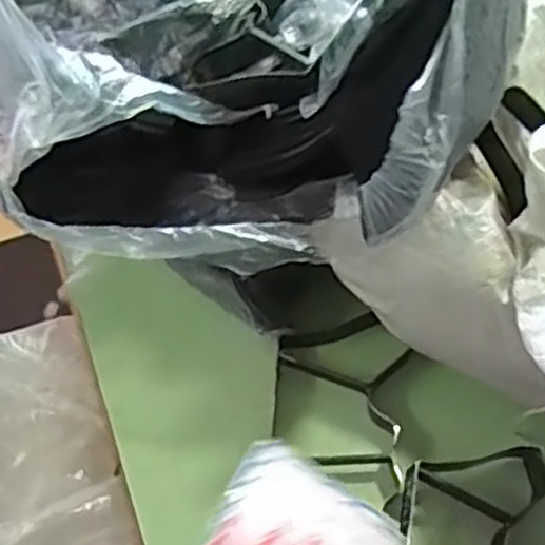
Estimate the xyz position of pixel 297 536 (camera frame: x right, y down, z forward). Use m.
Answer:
(0.018, 0.190, 0.531)

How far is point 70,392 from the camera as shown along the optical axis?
2.624ft

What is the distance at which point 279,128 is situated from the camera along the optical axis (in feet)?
2.186

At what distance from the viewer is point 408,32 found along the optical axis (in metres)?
0.525

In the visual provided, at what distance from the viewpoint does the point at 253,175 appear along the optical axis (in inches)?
25.31

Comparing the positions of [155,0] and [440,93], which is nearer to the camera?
[440,93]

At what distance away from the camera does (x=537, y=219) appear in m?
0.570

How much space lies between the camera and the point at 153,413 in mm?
746

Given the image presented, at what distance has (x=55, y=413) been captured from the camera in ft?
2.595

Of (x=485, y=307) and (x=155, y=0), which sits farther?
(x=155, y=0)

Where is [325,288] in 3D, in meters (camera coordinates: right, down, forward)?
(0.051, 0.016, 0.733)

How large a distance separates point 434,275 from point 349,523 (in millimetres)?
204

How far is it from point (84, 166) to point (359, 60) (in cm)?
23.8

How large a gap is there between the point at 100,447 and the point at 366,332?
0.301m

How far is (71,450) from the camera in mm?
791

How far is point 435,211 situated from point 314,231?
0.317 feet

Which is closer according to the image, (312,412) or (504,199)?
(504,199)

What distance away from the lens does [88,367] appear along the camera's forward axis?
2.665 ft

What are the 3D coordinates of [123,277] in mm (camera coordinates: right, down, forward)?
(-143, 8, 771)

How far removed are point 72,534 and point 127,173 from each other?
35.2 cm

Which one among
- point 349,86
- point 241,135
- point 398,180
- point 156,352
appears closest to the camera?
point 398,180

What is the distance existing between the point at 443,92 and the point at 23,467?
0.552m

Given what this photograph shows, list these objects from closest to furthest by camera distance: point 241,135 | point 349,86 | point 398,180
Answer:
point 398,180
point 349,86
point 241,135
